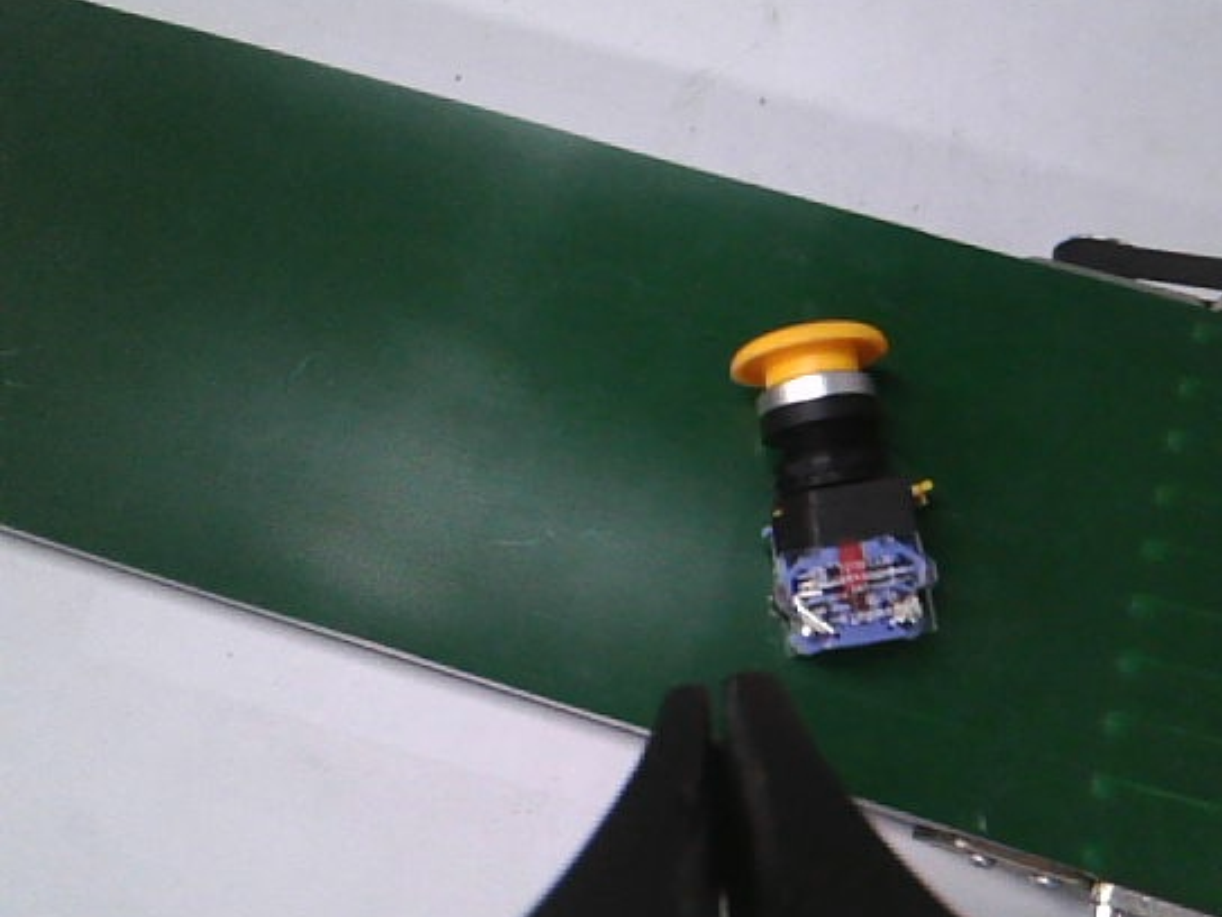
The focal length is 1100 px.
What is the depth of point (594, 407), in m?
0.283
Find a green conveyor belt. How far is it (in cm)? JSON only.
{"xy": [367, 356], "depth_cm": 28.7}
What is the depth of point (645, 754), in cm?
9.7
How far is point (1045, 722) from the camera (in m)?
0.262
